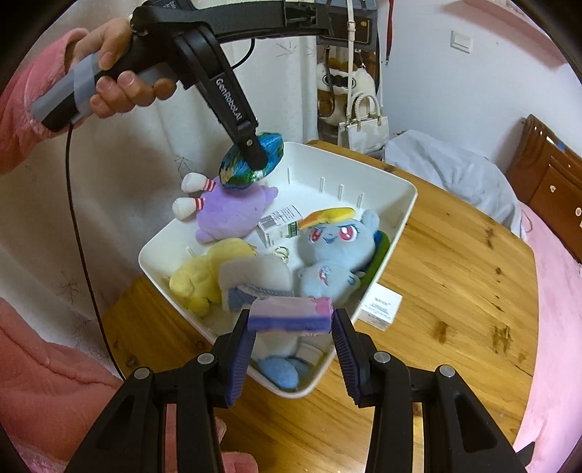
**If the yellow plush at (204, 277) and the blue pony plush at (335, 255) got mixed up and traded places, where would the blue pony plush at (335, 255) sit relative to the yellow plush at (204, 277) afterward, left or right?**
left

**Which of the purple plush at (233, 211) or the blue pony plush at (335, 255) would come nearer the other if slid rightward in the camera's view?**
the purple plush

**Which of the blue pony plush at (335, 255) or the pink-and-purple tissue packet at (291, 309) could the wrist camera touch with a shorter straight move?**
the pink-and-purple tissue packet

